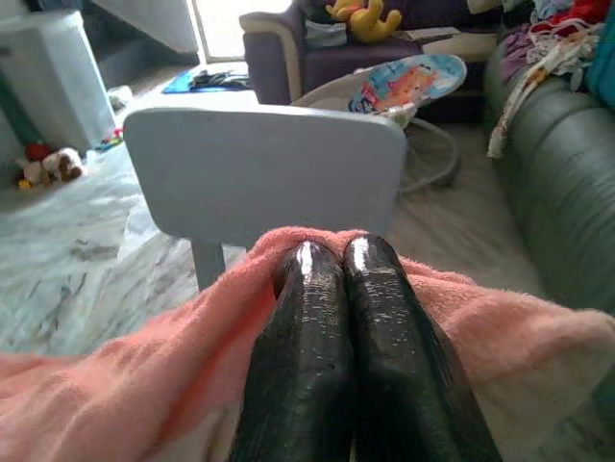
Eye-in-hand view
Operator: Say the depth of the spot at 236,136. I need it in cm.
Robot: 45.3 centimetres
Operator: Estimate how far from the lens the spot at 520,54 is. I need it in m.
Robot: 1.076 metres
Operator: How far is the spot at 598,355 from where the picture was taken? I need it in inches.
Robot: 3.0 inches
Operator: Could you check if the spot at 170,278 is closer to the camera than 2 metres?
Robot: Yes
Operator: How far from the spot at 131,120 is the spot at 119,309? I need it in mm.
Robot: 766 millimetres
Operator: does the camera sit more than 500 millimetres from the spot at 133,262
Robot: Yes
